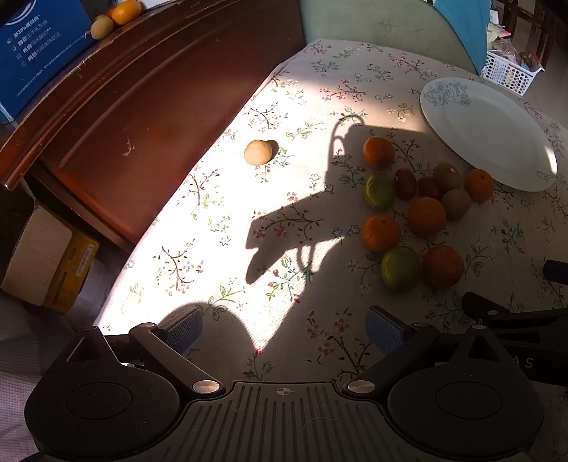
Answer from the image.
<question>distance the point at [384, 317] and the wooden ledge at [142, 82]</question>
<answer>Straight line: 25.9 cm.</answer>
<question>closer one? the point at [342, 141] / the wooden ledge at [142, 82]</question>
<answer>The wooden ledge at [142, 82], I think.</answer>
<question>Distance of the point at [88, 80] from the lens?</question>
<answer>It's about 12.4 cm away.</answer>
